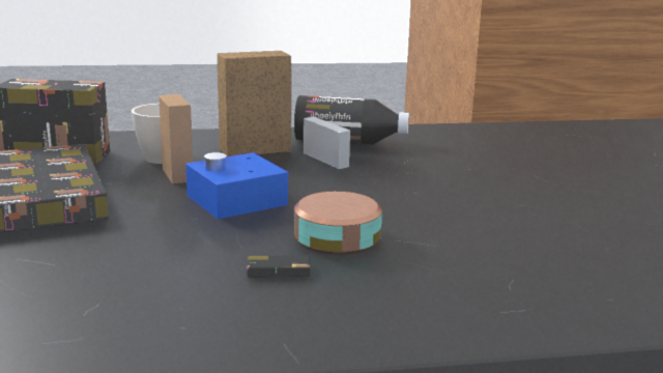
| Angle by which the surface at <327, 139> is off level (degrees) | 90 deg |
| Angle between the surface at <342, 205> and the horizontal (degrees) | 0 deg |
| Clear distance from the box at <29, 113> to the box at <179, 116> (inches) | 3.4 inches |
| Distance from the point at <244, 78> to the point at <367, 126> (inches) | 7.0 inches |
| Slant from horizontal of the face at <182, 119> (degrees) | 90 deg |
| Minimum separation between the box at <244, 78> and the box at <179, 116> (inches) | 2.6 inches |
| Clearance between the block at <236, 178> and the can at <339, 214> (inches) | 2.4 inches |
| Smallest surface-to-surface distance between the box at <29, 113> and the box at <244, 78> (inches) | 5.6 inches |
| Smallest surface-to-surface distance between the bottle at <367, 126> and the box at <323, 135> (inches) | 1.0 inches |
